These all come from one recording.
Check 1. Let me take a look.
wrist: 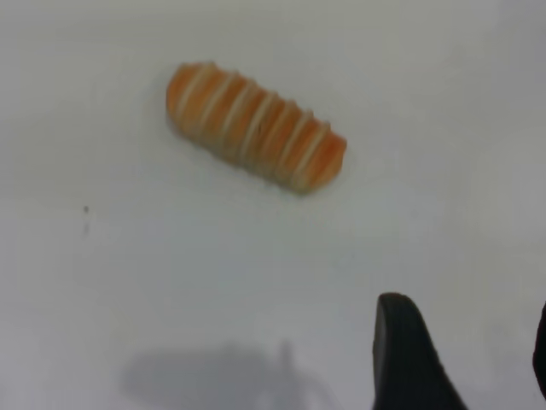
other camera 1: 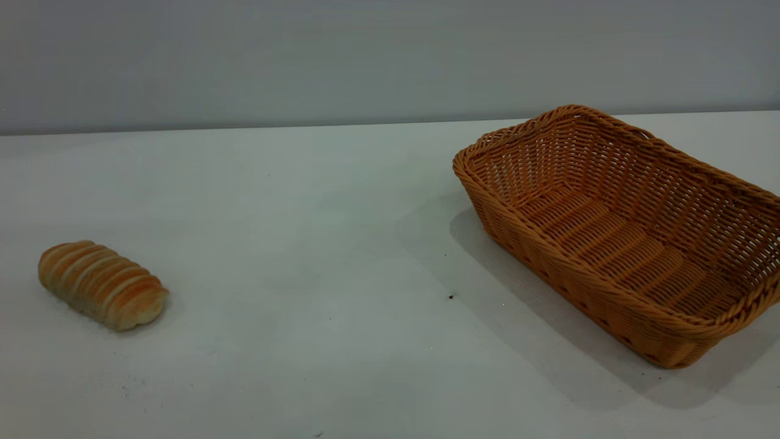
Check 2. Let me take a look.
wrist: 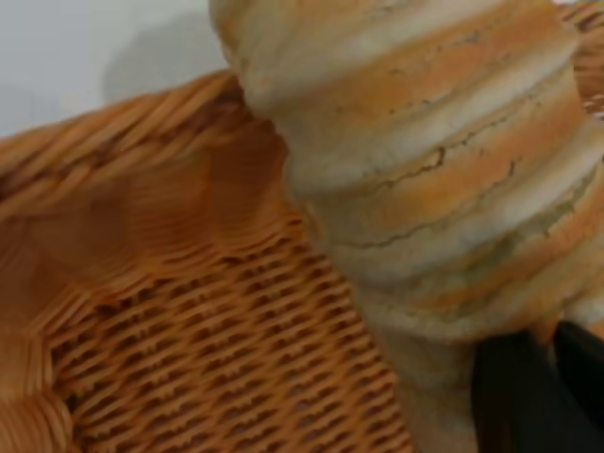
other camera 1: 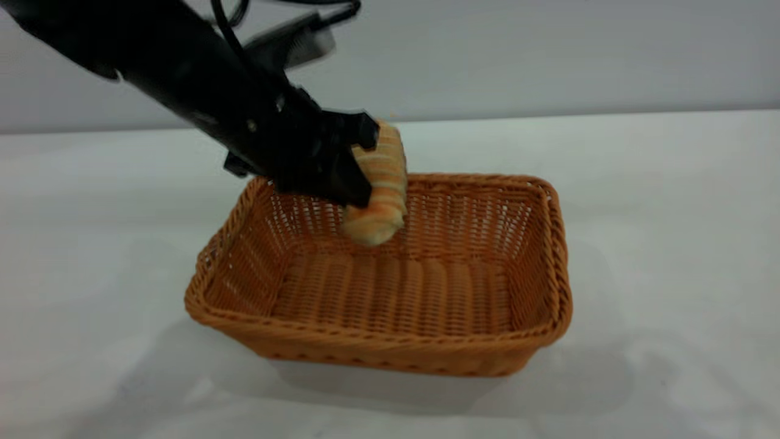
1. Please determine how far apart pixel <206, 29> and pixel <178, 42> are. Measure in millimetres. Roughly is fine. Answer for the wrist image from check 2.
10mm.
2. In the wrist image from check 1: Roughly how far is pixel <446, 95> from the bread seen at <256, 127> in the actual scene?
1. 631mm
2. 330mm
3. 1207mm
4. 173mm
4. 173mm
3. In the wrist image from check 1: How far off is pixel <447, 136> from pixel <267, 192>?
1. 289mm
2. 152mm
2. 152mm
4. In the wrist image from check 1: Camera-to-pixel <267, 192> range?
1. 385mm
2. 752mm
1. 385mm
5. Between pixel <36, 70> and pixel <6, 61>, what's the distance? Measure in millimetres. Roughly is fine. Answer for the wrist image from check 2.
8mm.
